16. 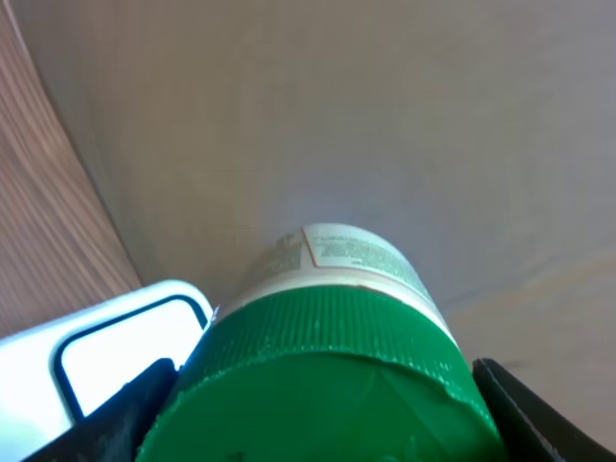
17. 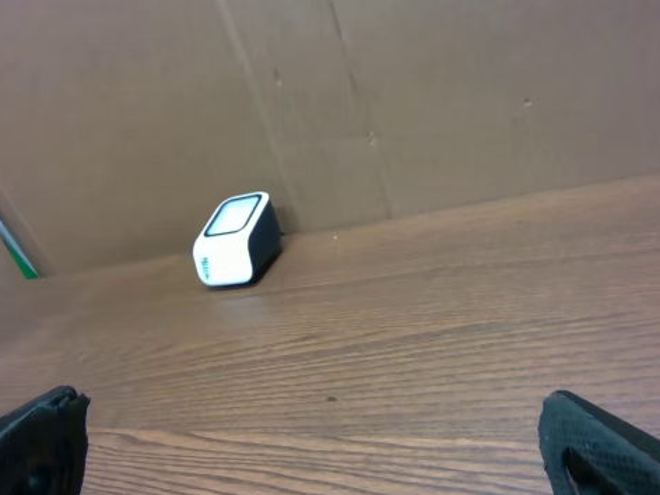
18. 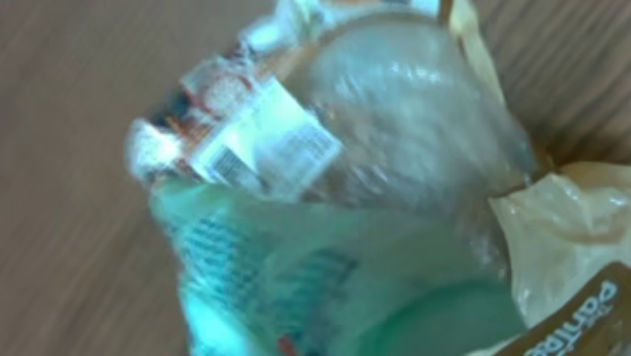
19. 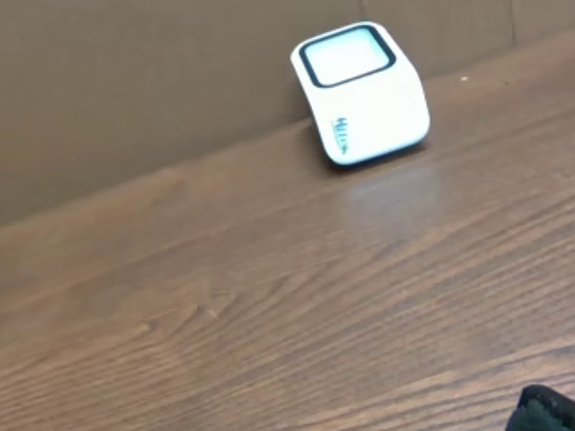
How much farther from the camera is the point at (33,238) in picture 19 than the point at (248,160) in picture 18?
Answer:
341 millimetres
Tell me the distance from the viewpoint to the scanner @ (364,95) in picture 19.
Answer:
~480 millimetres
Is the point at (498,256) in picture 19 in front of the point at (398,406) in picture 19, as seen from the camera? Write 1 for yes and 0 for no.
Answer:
0
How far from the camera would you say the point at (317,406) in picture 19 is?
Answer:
~308 millimetres
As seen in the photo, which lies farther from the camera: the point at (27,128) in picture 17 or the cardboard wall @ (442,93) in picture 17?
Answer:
The point at (27,128) in picture 17
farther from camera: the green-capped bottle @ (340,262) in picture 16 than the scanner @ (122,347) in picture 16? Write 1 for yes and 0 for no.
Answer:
0
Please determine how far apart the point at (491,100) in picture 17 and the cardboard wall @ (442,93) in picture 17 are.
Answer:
~58 millimetres
